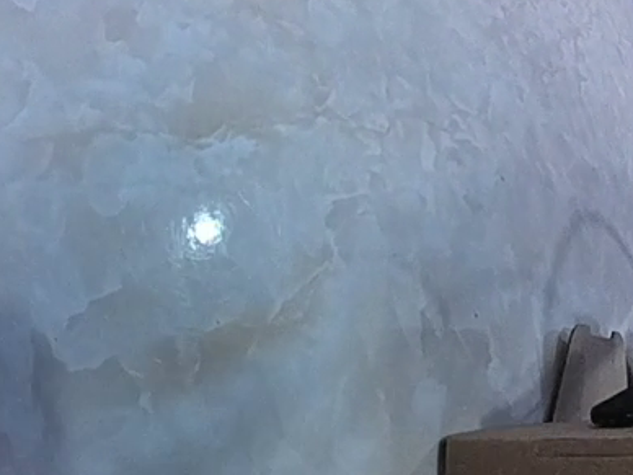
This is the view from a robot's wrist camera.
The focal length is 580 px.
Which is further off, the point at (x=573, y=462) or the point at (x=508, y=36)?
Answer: The point at (x=508, y=36).
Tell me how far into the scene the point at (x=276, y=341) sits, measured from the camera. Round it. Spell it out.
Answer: Thirteen centimetres.
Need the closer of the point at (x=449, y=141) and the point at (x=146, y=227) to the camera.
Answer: The point at (x=146, y=227).
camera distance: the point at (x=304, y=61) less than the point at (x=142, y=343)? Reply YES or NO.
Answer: NO.
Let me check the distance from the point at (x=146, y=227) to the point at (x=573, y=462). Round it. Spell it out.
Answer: Twelve centimetres.
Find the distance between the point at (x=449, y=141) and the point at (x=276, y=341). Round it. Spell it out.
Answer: Eleven centimetres.
